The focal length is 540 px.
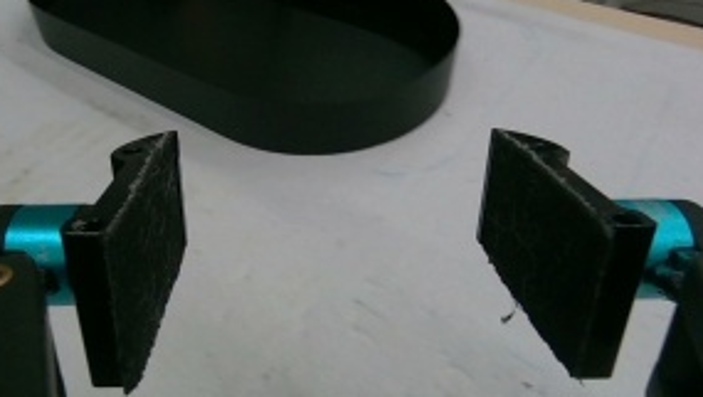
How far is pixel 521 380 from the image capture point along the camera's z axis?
178 mm

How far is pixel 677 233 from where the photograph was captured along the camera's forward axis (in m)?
0.086

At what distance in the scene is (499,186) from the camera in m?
0.108

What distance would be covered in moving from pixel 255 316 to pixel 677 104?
0.243 meters

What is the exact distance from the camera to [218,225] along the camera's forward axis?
0.220 m

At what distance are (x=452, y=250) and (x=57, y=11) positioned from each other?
12.76 inches

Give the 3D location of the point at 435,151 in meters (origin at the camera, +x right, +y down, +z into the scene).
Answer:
(0.039, -0.022, 0.261)

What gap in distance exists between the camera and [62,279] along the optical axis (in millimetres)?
76

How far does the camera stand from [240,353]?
0.179 meters

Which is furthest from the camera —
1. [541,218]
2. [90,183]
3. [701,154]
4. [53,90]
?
[53,90]

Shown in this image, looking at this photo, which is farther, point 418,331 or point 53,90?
point 53,90

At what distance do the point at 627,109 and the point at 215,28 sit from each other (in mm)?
244

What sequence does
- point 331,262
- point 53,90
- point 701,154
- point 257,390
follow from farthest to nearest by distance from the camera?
1. point 53,90
2. point 701,154
3. point 331,262
4. point 257,390

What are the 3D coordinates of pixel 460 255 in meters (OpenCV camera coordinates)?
(0.041, 0.022, 0.215)

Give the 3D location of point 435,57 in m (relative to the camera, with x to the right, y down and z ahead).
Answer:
(0.047, -0.080, 0.313)

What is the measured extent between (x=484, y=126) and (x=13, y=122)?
0.246 m

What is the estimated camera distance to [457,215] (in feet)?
0.754

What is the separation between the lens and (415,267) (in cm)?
20.9

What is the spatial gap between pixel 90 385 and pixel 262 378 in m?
0.057

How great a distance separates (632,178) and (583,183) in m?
0.182

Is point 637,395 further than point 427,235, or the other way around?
point 427,235

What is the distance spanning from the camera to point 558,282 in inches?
3.52
